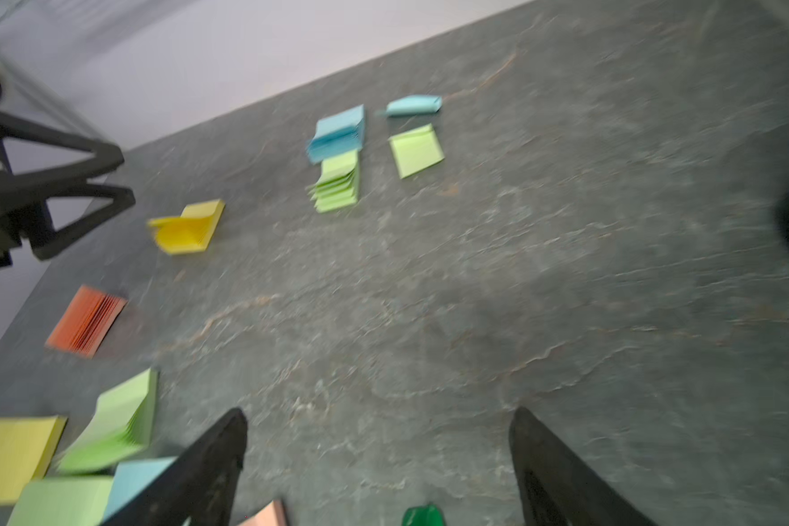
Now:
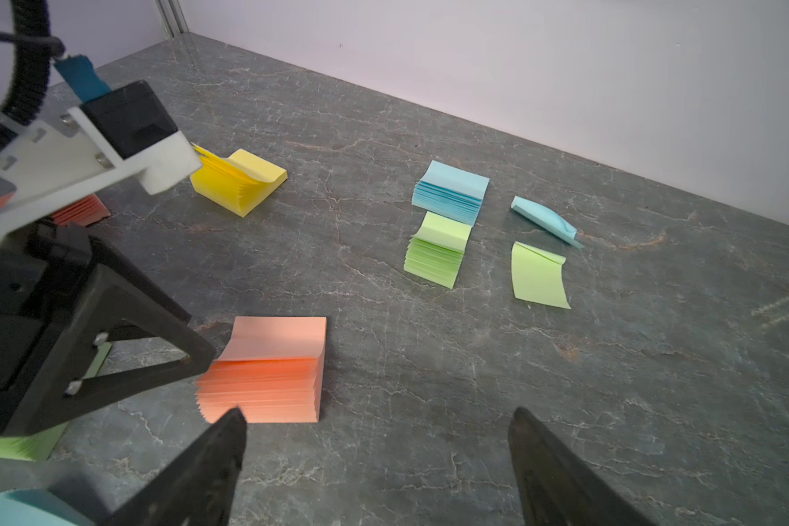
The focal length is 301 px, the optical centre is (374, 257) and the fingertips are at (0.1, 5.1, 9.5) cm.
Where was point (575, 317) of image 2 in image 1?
[450, 162]
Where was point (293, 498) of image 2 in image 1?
[291, 384]
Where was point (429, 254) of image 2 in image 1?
[331, 190]
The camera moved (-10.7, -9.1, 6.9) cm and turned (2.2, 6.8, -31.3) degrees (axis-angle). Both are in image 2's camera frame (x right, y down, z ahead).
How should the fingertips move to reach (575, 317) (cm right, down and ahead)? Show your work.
In image 1: (450, 162)
Lens distortion: small
Without the rotation = (450, 162) rotated by (-2.2, -6.8, 31.3) degrees = (448, 218)
Disparity in x = 448 - 575 = -127 px
Pixels from centre = 448 - 374 = 74 px
Depth = (focal length · move right - pixels from centre · move ahead) / disparity = (301 · (-10.7) - 74 · 6.9) / (-127) = (-3220.7 - 510.6) / (-127) = -3731.3 / (-127) = 29.4 cm
Right of the camera ≈ 19.6 cm
Down from the camera ≈ 5.5 cm
From the fingertips = (right, down, depth) - fingertips = (19.6, 5.5, 29.4) - (0.1, 5.1, 9.5) = (19.5, 0.4, 19.9) cm
Would closing now pinch that exact spot? no
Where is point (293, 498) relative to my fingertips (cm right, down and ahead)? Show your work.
In image 1: (291, 384)
Lens distortion: small
Without the rotation = (291, 384) rotated by (-2.2, -6.8, 31.3) degrees = (189, 328)
Disparity in y = 328 - 498 = -170 px
Pixels from centre = 328 - 257 = 71 px
Depth = (focal length · move down - pixels from centre · move ahead) / disparity = (301 · (-9.1) - 71 · 6.9) / (-170) = (-2739.1 - 489.9) / (-170) = -3229 / (-170) = 19.0 cm
Right of the camera ≈ -5.1 cm
Down from the camera ≈ 14.3 cm
From the fingertips = (right, down, depth) - fingertips = (-5.1, 14.3, 19.0) - (0.1, 5.1, 9.5) = (-5.2, 9.2, 9.5) cm
Would closing now pinch that exact spot? no
